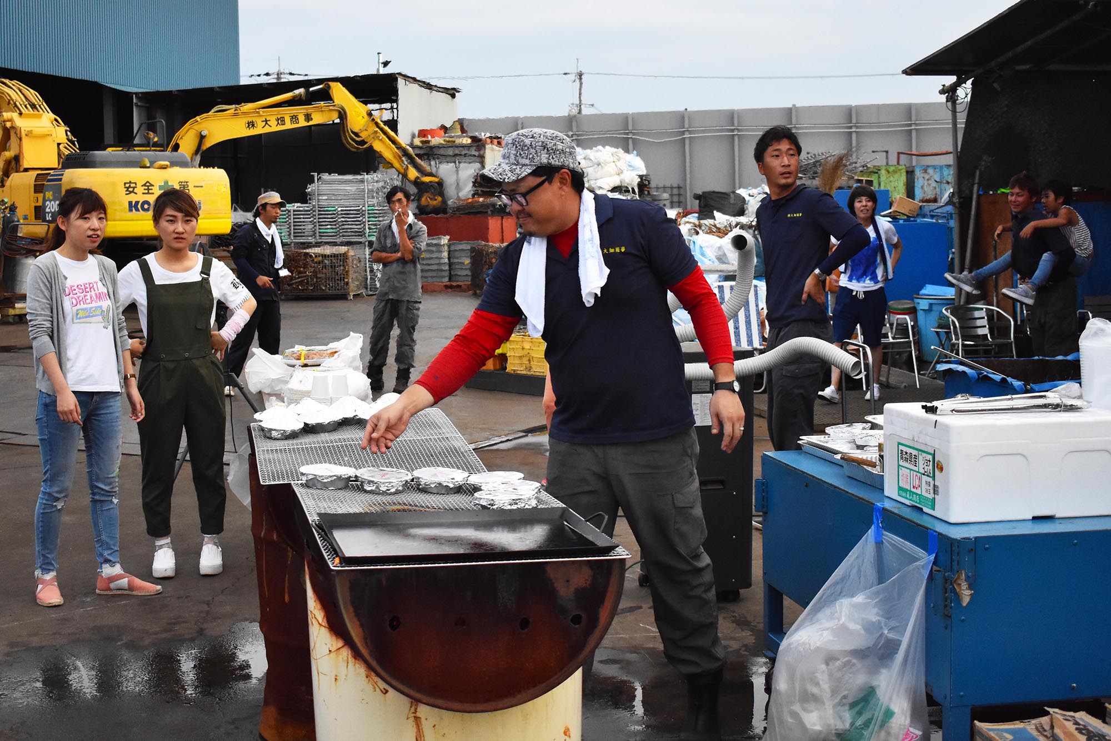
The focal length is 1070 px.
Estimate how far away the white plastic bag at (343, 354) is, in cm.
637.5
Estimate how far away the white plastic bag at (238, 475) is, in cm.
472.3
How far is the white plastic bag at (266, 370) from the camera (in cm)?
597.3
